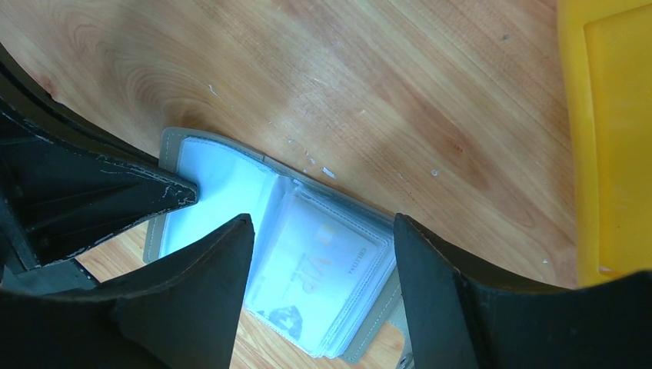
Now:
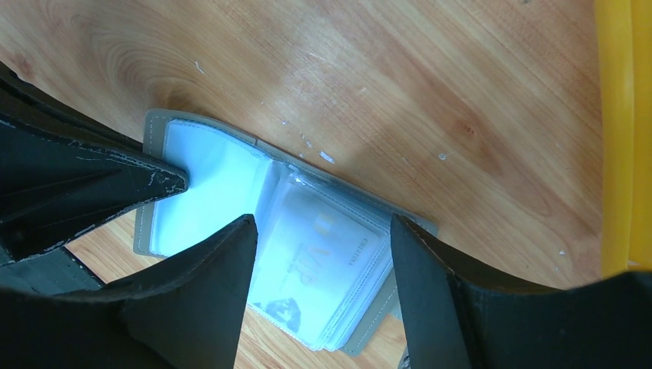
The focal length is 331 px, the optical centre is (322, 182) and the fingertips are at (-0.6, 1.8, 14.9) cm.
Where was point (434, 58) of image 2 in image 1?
[425, 85]
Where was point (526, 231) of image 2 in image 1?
[512, 242]
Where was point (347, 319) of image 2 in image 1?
[346, 326]
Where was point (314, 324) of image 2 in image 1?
[315, 332]
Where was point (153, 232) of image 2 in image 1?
[163, 243]
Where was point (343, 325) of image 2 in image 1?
[342, 332]
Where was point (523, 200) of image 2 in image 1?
[508, 212]
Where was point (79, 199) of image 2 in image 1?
[100, 209]
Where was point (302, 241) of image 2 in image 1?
[305, 250]
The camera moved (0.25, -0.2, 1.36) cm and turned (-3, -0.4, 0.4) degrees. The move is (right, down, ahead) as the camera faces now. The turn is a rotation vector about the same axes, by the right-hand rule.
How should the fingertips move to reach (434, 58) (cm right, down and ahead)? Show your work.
Same point in image 1: (425, 85)
Lens distortion: small
Corrected for the turn = (425, 85) rotated by (3, 0.4, -0.4) degrees = (429, 65)
Disparity in y = 65 - 58 = 7 px, too small to triangulate
Depth ≈ 13.4 cm
Right of the camera = (x - centre x) · depth / focal length = (434 - 322) · 13.4 / 331 = 4.5 cm
Down from the camera = (y - centre y) · depth / focal length = (58 - 182) · 13.4 / 331 = -5.0 cm
Offset = (right, down, depth) - fingertips = (4.5, -5.0, 13.4) - (-0.6, 1.8, 14.9) = (5.1, -6.8, -1.5) cm
Between the fingers? no
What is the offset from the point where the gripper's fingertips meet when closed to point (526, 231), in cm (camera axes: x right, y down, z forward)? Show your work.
Same point in image 1: (512, 242)
Lens distortion: small
Corrected for the turn = (512, 242) rotated by (3, 0.4, -0.4) degrees = (514, 223)
Disparity in x = 514 - 526 = -12 px
Pixels from centre = 514 - 322 = 192 px
Depth = (focal length · move right - pixels from centre · move ahead) / disparity = (331 · 0.25 - 192 · 1.36) / (-12) = (82.75 - 261.12) / (-12) = -178.37 / (-12) = 14.9 cm
Right of the camera = (x - centre x) · depth / focal length = (526 - 322) · 14.9 / 331 = 9.2 cm
Down from the camera = (y - centre y) · depth / focal length = (231 - 182) · 14.9 / 331 = 2.2 cm
Offset = (right, down, depth) - fingertips = (9.2, 2.2, 14.9) - (-0.6, 1.8, 14.9) = (9.8, 0.4, 0.0) cm
Between the fingers? no
